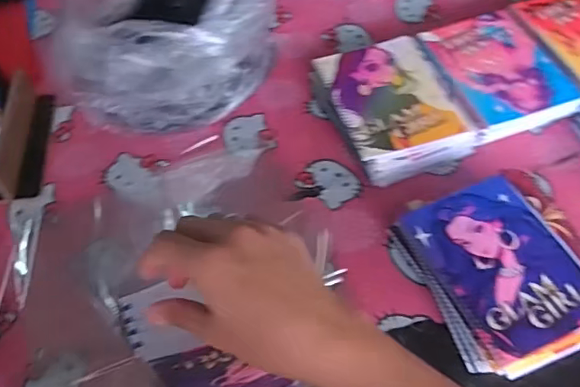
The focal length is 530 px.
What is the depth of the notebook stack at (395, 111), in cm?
75.1
